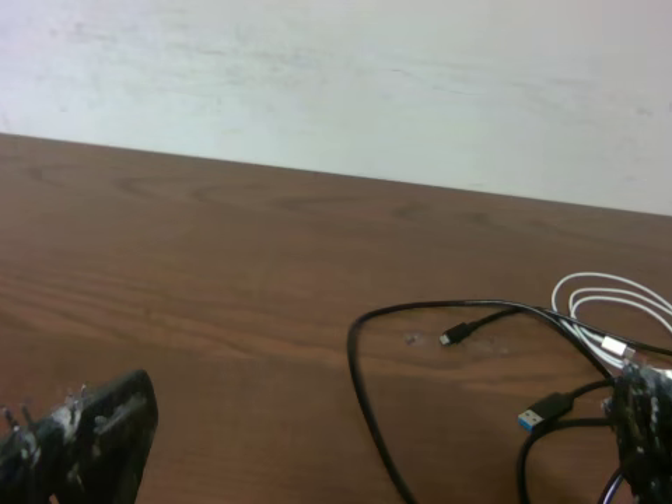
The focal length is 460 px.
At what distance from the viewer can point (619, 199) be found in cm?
57.0

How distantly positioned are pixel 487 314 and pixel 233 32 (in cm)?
42.9

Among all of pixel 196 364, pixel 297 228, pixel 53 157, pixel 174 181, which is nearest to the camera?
pixel 196 364

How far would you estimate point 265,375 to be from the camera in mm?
316

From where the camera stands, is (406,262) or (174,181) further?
(174,181)

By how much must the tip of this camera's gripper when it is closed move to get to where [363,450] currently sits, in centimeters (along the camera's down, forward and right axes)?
(8.4, 17.6, 0.9)

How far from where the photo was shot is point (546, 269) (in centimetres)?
44.4

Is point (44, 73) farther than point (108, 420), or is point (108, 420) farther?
point (44, 73)

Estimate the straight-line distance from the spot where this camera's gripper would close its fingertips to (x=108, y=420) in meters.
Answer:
0.05

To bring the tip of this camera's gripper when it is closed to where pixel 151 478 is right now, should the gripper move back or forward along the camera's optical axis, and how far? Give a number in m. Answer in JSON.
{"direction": "forward", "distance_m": 0.159}

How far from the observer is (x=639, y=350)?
0.35m

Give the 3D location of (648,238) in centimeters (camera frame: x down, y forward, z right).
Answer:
(-1.6, 51.5, 37.8)

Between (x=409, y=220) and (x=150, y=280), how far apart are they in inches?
10.82

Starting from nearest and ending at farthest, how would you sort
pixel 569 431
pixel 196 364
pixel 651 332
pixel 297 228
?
pixel 569 431 < pixel 196 364 < pixel 651 332 < pixel 297 228

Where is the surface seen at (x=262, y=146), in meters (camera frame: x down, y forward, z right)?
(-0.140, 0.609, -0.095)

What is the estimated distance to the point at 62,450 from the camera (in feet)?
0.25

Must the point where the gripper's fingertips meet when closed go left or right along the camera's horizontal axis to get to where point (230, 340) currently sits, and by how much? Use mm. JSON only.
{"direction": "left", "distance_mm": 85}

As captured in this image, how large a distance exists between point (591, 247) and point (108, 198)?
540 millimetres

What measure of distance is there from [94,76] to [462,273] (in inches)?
20.52

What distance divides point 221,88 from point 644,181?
553 mm

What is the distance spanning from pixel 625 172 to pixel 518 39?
22.3cm

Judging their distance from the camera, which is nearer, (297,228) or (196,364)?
(196,364)

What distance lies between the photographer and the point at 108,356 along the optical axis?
32.6 cm

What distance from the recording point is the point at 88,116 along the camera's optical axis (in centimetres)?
63.1

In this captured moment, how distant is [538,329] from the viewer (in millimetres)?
367

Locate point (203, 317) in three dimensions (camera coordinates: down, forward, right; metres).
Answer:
(0.051, 0.363, -0.102)

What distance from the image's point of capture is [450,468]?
26.2 cm
